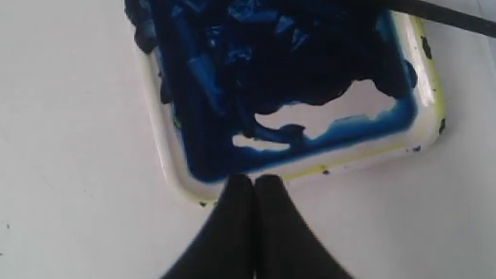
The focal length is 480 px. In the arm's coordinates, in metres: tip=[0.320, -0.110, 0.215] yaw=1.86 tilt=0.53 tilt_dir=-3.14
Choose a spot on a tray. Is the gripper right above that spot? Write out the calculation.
Tray: pixel (162, 153)
Spot straight below the gripper: (201, 174)
Gap right in the picture ~ -0.025 m
Gap up in the picture ~ 0.014 m
Picture right, in the arm's axes = (cos(yaw), sin(yaw)) = (cos(1.86), sin(1.86)) = (-0.285, 0.958)
Picture up, in the arm's axes = (-sin(yaw), cos(yaw)) = (-0.958, -0.285)
Move = gap right * picture right + gap up * picture up = -0.025 * (-0.285, 0.958) + 0.014 * (-0.958, -0.285) = (-0.006, -0.028) m
Target = tip + move = (0.320, -0.110) + (-0.006, -0.028) = (0.314, -0.138) m
Length of the move = sqrt((-0.006)**2 + (-0.028)**2) = 0.029 m
Lined up (within 0.02 m)? 0.029 >= 0.02, so no
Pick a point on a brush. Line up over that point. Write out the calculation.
Brush: pixel (464, 20)
Spot straight below the gripper: (201, 174)
Gap right in the picture ~ 0.178 m
Gap up in the picture ~ 0.106 m
Picture right, in the arm's axes = (cos(yaw), sin(yaw)) = (cos(1.86), sin(1.86)) = (-0.285, 0.958)
Picture up, in the arm's axes = (-sin(yaw), cos(yaw)) = (-0.958, -0.285)
Move = gap right * picture right + gap up * picture up = 0.178 * (-0.285, 0.958) + 0.106 * (-0.958, -0.285) = (-0.152, 0.140) m
Target = tip + move = (0.320, -0.110) + (-0.152, 0.140) = (0.168, 0.030) m
Length of the move = sqrt((-0.152)**2 + 0.140**2) = 0.207 m
Already lined up (within 0.02 m)? 0.207 >= 0.02, so no
